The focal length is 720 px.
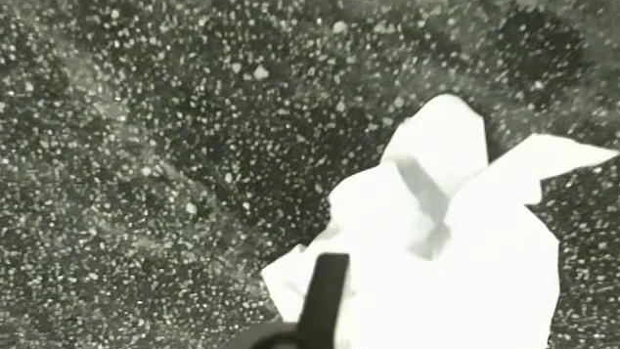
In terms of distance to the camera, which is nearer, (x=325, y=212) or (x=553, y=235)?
(x=553, y=235)

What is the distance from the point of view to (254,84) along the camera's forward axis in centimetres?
28.3

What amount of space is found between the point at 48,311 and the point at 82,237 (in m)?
0.059

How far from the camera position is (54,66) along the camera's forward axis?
0.306 meters

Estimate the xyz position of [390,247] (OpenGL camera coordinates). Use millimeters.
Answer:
(34, -31, -297)

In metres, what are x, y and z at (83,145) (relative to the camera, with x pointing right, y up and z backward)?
(-0.095, 0.012, -0.322)

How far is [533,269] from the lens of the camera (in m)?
0.285

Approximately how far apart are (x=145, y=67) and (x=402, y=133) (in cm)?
10.5

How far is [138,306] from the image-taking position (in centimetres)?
36.3

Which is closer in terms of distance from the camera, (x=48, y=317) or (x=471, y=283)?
(x=471, y=283)

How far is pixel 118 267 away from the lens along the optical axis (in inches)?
13.92

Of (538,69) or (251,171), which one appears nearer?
(538,69)

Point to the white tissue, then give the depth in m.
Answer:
(457,278), 0.298 m

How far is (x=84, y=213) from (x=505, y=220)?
18.9cm

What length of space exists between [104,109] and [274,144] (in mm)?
73

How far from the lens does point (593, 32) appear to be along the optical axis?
0.233 meters

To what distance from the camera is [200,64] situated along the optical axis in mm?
285

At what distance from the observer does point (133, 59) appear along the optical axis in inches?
11.56
